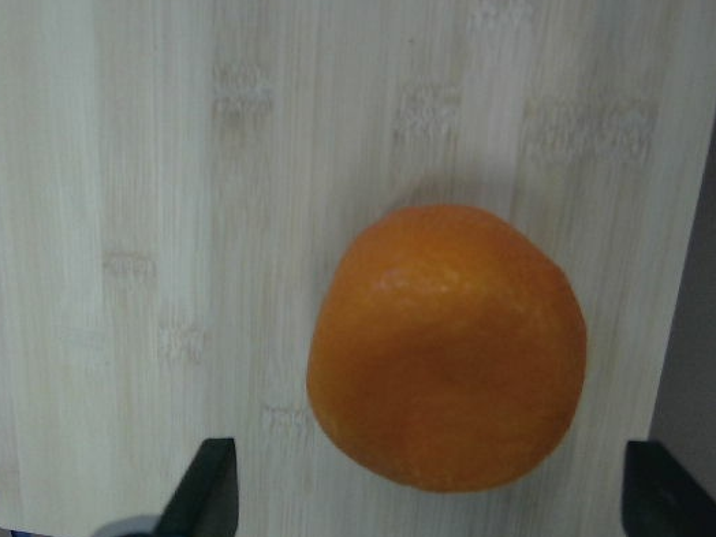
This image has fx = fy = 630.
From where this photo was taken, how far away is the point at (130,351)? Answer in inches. 8.8
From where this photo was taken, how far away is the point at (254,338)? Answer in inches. 8.5
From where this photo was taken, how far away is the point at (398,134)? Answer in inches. 7.5
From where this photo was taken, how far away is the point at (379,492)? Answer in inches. 8.9
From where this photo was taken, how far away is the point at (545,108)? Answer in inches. 7.2
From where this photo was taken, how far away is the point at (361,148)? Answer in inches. 7.6
